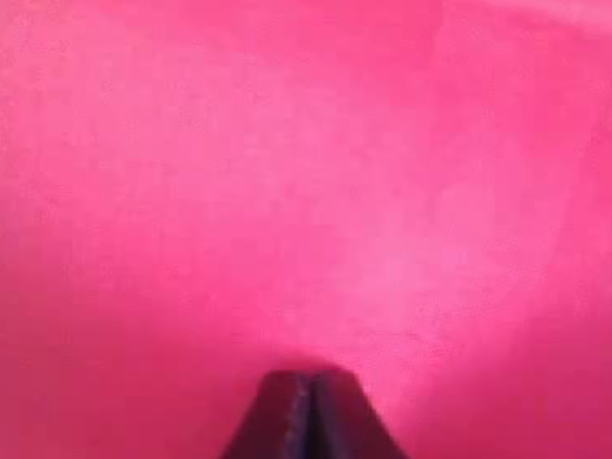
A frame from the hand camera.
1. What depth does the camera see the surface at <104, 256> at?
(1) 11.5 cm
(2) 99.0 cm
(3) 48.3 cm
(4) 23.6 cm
(1)
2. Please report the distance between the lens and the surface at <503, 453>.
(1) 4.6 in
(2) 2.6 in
(1)
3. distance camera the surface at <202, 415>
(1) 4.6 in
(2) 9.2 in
(1)
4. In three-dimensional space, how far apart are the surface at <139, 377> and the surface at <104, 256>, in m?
0.018 m
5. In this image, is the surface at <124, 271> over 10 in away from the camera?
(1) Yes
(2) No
(2)
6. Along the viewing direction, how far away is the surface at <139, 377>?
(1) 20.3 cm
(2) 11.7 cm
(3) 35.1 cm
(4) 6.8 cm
(2)
